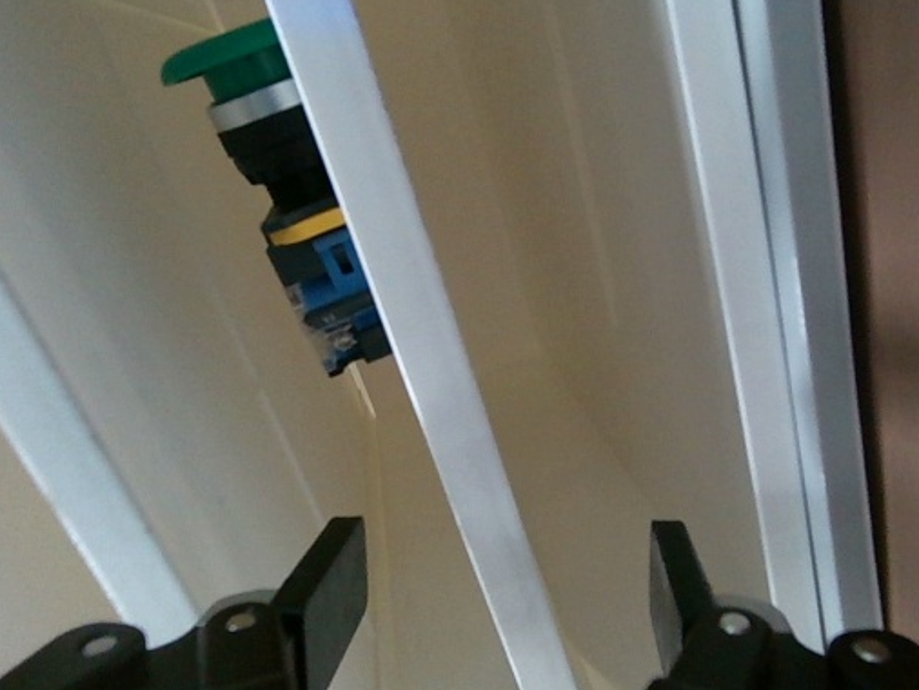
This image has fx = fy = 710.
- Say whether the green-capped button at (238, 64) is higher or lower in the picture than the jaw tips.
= higher
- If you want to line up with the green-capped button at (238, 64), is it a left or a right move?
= left
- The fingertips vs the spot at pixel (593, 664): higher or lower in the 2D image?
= higher
